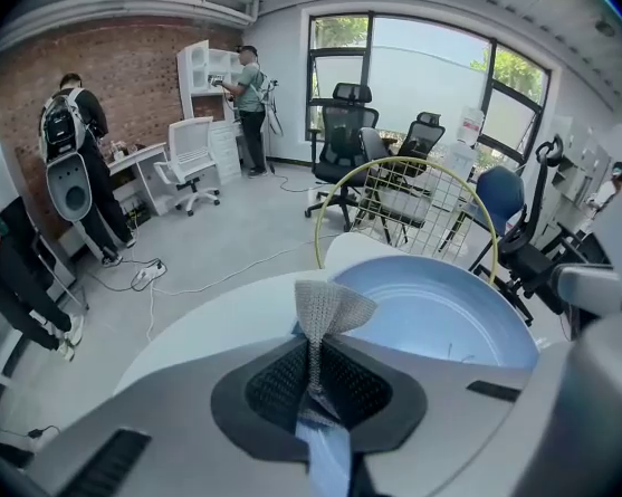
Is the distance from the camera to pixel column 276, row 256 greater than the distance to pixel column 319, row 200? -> no
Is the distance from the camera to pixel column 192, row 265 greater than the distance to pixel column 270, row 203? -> no
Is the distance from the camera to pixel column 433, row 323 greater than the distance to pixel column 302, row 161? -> no
